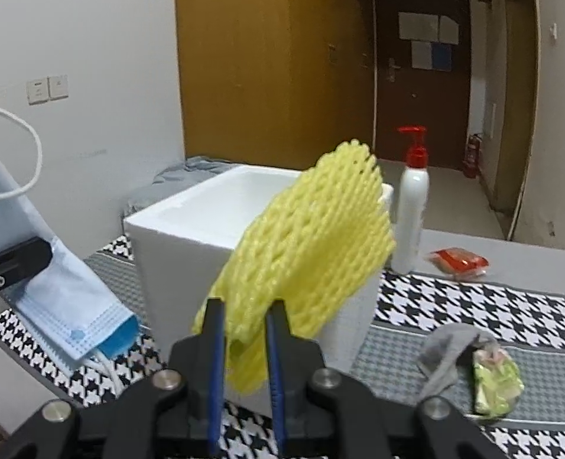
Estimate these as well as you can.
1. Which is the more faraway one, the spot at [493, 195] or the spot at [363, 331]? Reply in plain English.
My answer is the spot at [493, 195].
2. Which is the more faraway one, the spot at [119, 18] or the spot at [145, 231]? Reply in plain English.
My answer is the spot at [119, 18].
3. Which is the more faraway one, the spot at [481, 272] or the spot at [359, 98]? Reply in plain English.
My answer is the spot at [359, 98].
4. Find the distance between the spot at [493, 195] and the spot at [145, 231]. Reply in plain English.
My estimate is 3075 millimetres.
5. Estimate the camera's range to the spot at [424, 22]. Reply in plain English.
The spot at [424, 22] sits about 3153 millimetres away.
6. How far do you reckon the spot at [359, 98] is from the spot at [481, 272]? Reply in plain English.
They're about 2765 millimetres apart.
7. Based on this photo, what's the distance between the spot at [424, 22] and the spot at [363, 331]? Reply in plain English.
About 3879 millimetres.
